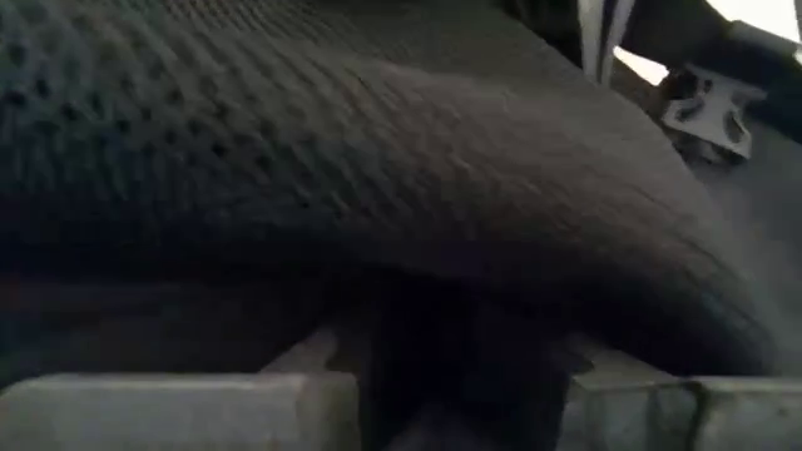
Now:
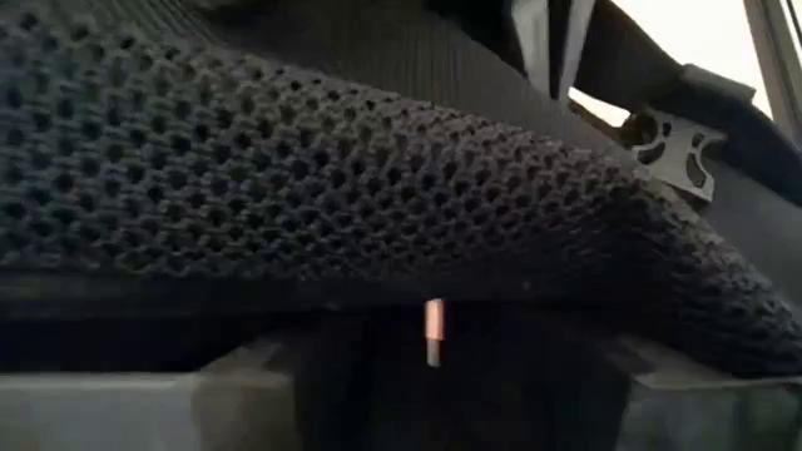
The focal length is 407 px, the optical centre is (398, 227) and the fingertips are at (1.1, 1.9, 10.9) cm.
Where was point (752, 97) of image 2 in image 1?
[794, 51]
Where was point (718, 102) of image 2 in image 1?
[761, 59]
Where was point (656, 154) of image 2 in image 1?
[694, 111]
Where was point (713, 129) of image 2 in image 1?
[754, 87]
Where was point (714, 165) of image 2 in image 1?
[754, 124]
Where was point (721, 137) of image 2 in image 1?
[761, 95]
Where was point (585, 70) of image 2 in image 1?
[632, 30]
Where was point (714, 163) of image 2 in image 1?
[754, 121]
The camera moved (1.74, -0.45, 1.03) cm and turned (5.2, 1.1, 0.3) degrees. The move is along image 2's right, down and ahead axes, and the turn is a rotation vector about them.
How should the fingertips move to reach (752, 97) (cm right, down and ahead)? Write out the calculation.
Match in image 1: (794, 51)
Lens distortion: small, but there's too little parallax to triangulate reliably
Estimated depth ≈ 13.9 cm
Right of the camera = (x − centre x) × depth / focal length = (752 − 398) × 13.9 / 407 = 12.1 cm
Down from the camera = (y − centre y) × depth / focal length = (97 − 227) × 13.9 / 407 = -4.4 cm
Offset = (right, down, depth) − fingertips = (12.1, -4.4, 13.9) − (1.1, 1.9, 10.9) = (11.0, -6.3, 3.0) cm
Between the fingers? no
